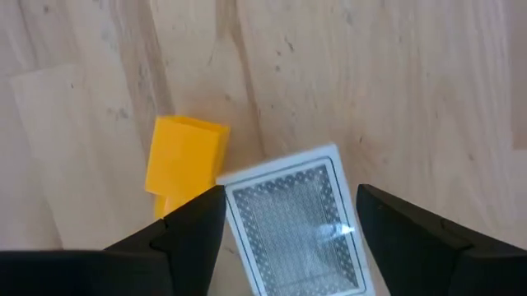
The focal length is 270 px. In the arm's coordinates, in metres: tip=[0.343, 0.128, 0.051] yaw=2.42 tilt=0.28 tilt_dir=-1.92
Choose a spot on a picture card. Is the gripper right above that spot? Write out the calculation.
Picture card: pixel (297, 222)
Spot straight below the gripper: (291, 179)
Gap right in the picture ≈ 0.004 m
Gap up in the picture ≈ -0.023 m
Picture right, in the arm's axes = (cos(yaw), sin(yaw)) = (cos(2.42), sin(2.42)) = (-0.751, 0.661)
Picture up, in the arm's axes = (-sin(yaw), cos(yaw)) = (-0.661, -0.751)
Move = gap right × picture right + gap up × picture up = 0.004 × (-0.751, 0.661) + (-0.023) × (-0.661, -0.751) = (0.012, 0.020) m
New position = tip + move = (0.343, 0.128) + (0.012, 0.020) = (0.355, 0.148) m
Distance to move = √(0.012² + 0.020²) = 0.023 m
Lined up (within 0.02 m)? 0.023 ≥ 0.02, so no
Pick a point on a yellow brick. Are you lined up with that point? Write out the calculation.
Yellow brick: pixel (185, 160)
Spot straight below the gripper: (291, 179)
Gap right in the picture ≈ -0.050 m
Gap up in the picture ≈ 0.012 m
Picture right, in the arm's axes = (cos(yaw), sin(yaw)) = (cos(2.42), sin(2.42)) = (-0.751, 0.661)
Picture up, in the arm's axes = (-sin(yaw), cos(yaw)) = (-0.661, -0.751)
Move = gap right × picture right + gap up × picture up = -0.050 × (-0.751, 0.661) + 0.012 × (-0.661, -0.751) = (0.030, -0.042) m
New position = tip + move = (0.343, 0.128) + (0.030, -0.042) = (0.373, 0.086) m
Distance to move = √(0.030² + (-0.042)²) = 0.052 m
Lined up (within 0.02 m)? 0.052 ≥ 0.02, so no
